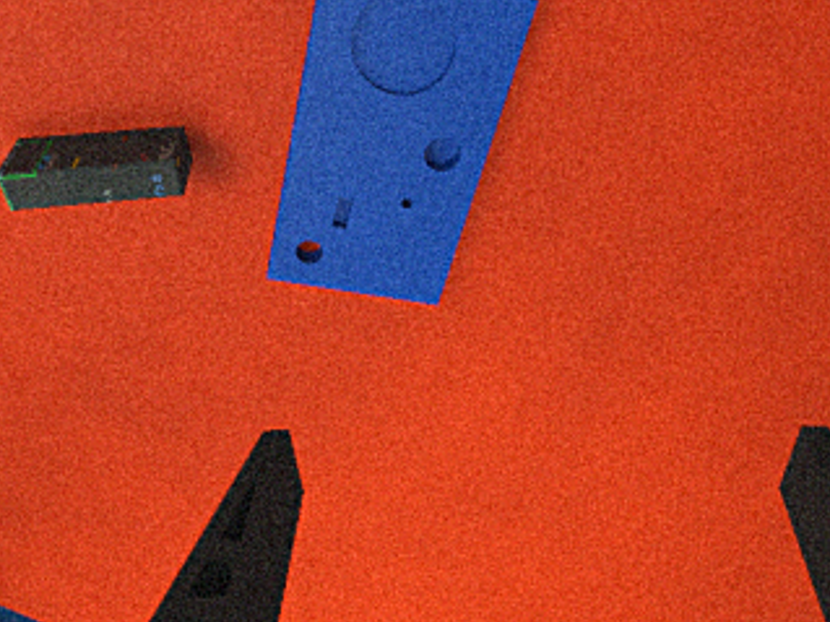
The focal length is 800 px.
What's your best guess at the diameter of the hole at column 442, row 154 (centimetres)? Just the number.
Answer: 1.3
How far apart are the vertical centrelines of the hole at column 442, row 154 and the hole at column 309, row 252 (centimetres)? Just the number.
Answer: 6.1
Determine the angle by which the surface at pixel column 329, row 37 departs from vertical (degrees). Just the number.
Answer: 90
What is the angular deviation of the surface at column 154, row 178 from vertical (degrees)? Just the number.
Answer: 89
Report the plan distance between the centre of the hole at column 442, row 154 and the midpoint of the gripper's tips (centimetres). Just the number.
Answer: 2.9
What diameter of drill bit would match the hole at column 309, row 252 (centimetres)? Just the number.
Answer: 1.0
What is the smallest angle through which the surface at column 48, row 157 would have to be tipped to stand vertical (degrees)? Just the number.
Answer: 1
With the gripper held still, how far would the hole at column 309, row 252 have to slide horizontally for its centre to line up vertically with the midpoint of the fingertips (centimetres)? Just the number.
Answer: 7.8
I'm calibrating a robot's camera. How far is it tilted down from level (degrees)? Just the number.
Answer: 53
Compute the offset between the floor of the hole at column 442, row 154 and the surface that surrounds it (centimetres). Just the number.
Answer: 0.7
